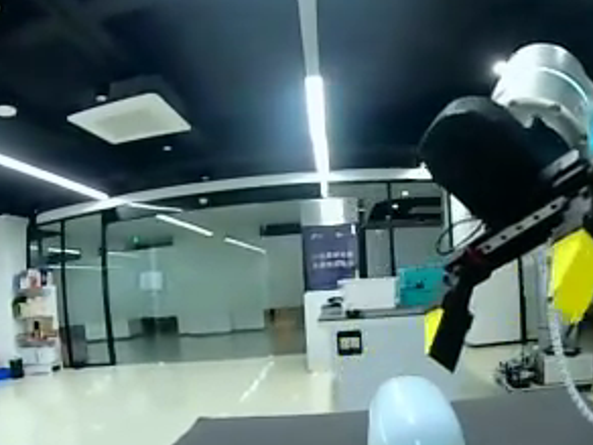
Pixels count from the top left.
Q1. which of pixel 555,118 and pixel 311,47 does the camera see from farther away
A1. pixel 311,47

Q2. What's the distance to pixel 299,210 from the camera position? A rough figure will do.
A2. 529 centimetres

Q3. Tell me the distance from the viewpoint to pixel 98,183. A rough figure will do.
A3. 520 centimetres

